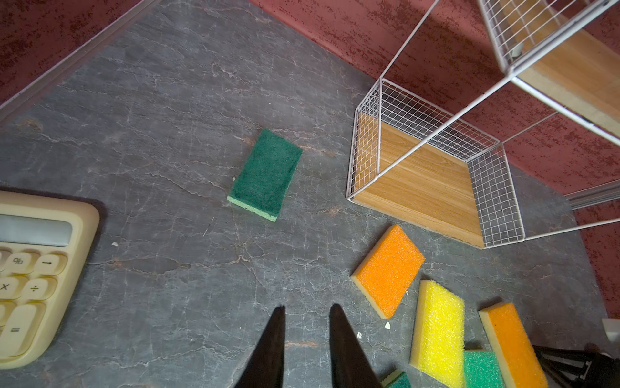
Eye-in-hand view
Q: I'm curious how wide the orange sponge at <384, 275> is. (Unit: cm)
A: A grasp on the orange sponge at <384, 275> requires a jaw opening of about 7.4 centimeters.
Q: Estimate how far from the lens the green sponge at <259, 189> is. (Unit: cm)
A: The green sponge at <259, 189> lies at roughly 29.2 centimeters from the camera.
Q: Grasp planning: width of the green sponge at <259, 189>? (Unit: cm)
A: The estimated width of the green sponge at <259, 189> is 6.5 centimeters.
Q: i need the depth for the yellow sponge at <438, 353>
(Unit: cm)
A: The yellow sponge at <438, 353> appears at a camera distance of 29.5 centimeters.
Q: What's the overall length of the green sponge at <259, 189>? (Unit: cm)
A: Physically, the green sponge at <259, 189> is about 11.5 centimeters in length.
